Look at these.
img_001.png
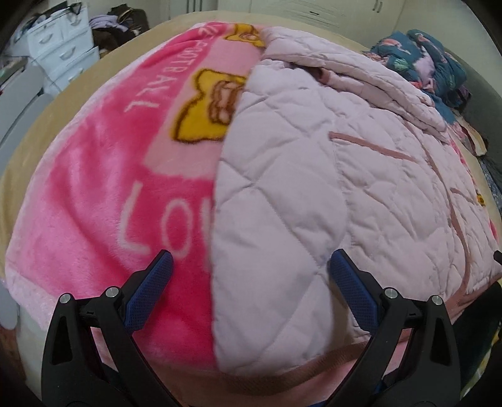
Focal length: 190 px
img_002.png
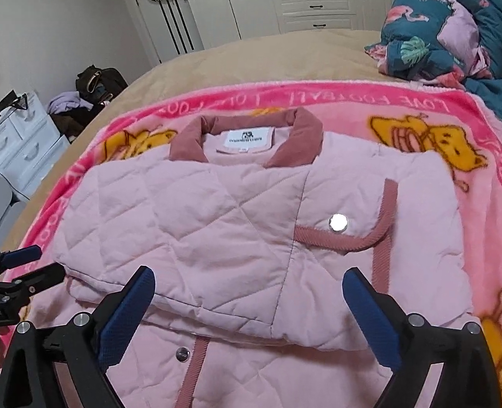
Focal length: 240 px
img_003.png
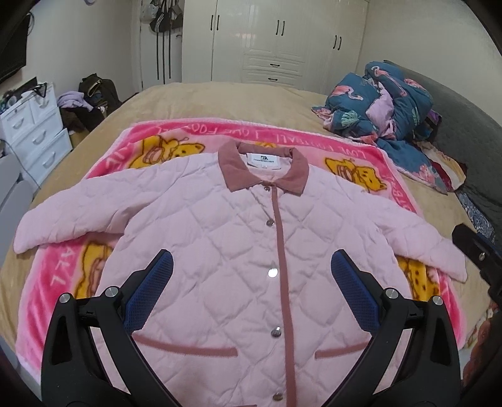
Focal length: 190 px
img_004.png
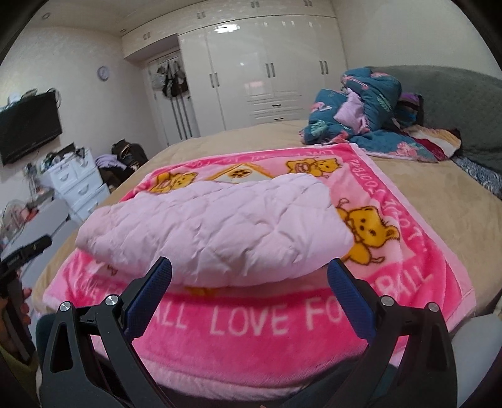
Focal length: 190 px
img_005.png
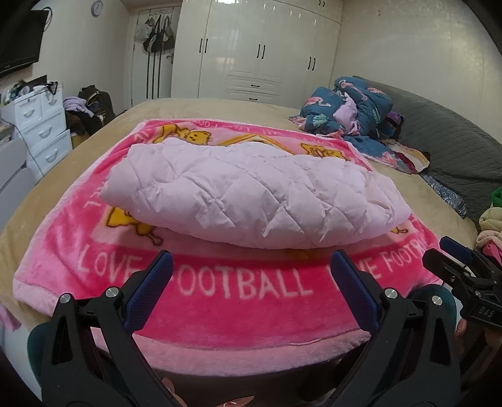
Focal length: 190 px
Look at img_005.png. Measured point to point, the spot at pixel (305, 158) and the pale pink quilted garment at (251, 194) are 21cm apart.
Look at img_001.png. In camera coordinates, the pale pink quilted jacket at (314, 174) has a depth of 13cm.
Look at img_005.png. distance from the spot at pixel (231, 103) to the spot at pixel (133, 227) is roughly 151cm
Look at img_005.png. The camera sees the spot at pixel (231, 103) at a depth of 152cm.
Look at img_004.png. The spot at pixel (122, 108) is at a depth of 215cm.
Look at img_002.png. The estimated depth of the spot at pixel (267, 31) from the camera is 190cm.
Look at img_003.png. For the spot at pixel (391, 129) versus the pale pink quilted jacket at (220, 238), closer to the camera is the pale pink quilted jacket at (220, 238).
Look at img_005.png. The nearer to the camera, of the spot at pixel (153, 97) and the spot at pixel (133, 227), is the spot at pixel (133, 227).
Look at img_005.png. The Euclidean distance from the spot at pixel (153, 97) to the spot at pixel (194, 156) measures 335cm.
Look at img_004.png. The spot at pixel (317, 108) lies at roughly 106cm from the camera.
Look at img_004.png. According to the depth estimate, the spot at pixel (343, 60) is 201cm from the camera.
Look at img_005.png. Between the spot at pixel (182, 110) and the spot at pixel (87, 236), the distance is 111cm.
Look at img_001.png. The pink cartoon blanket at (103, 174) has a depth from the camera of 13cm.
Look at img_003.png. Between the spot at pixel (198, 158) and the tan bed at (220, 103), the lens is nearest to the spot at pixel (198, 158).
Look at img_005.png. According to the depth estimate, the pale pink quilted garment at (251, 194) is 27cm from the camera.
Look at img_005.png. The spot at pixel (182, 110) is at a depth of 113cm.
